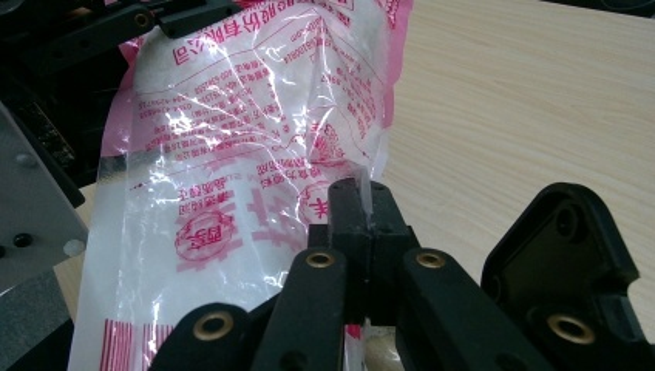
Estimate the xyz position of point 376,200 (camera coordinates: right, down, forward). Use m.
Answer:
(0.014, 0.004, 0.095)

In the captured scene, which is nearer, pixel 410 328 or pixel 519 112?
pixel 410 328

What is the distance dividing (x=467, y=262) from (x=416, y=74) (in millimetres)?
223

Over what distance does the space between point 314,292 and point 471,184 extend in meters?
0.24

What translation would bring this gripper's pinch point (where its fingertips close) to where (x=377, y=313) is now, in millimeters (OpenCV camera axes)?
(3, 24, -33)

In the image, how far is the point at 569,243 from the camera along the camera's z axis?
0.07 metres

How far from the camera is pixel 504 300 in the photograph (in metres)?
0.10

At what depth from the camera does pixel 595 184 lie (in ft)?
0.83

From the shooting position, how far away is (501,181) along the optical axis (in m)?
0.27

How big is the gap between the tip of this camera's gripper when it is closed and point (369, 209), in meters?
0.02

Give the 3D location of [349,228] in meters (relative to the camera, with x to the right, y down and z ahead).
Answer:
(0.006, 0.010, 0.082)

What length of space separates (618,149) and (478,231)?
0.14 metres

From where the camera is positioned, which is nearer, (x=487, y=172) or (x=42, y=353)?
(x=487, y=172)

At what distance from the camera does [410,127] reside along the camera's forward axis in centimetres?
32.6

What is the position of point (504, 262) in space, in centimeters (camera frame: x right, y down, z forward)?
(5.4, 2.3, 10.2)

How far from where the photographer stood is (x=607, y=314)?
55 millimetres

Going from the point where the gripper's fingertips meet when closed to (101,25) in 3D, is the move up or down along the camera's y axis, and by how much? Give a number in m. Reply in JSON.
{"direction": "up", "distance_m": 0.070}

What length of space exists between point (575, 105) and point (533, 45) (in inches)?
4.01

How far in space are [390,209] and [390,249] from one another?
1.5 centimetres

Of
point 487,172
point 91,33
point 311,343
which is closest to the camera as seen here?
point 311,343

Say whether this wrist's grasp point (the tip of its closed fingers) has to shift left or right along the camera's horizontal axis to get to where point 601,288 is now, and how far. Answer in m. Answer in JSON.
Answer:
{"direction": "right", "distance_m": 0.038}

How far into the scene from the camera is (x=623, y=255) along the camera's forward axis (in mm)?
66

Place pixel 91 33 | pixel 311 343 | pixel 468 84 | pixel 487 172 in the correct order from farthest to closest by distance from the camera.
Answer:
pixel 468 84
pixel 487 172
pixel 91 33
pixel 311 343

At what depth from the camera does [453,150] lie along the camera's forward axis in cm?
29.9

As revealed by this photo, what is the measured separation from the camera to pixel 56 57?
0.13 meters

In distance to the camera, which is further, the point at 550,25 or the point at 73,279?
the point at 550,25
